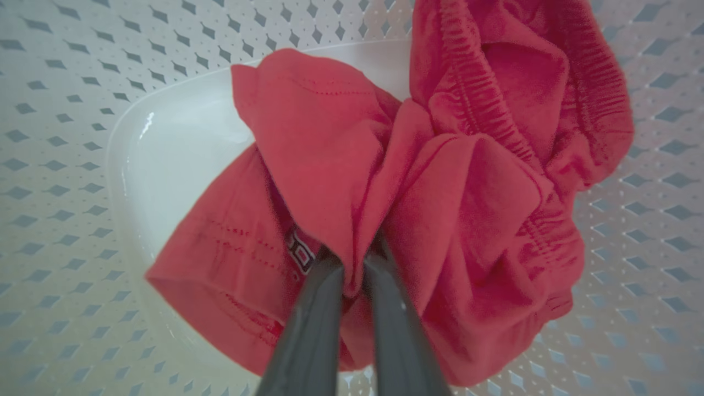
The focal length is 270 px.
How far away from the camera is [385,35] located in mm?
160

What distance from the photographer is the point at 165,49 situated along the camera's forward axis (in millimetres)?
143

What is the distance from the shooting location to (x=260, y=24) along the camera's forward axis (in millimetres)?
145

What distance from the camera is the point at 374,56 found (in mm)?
166

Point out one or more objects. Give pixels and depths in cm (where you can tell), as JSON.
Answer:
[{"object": "basket", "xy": [66, 137], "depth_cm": 14.7}, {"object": "clothing", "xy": [467, 181]}]

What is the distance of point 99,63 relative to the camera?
0.134 m

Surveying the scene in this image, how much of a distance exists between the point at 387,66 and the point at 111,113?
17.5 centimetres

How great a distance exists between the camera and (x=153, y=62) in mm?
148

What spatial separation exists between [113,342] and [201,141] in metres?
0.133

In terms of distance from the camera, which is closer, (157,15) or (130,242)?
(157,15)

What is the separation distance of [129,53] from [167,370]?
0.192 m

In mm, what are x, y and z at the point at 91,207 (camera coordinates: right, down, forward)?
(-165, -3, 160)

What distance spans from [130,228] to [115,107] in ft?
0.253

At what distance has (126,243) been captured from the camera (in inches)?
6.72

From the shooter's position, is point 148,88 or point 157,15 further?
point 148,88

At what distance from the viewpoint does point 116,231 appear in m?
0.168

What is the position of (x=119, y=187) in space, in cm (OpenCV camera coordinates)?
(-15.4, -1.6, 16.8)
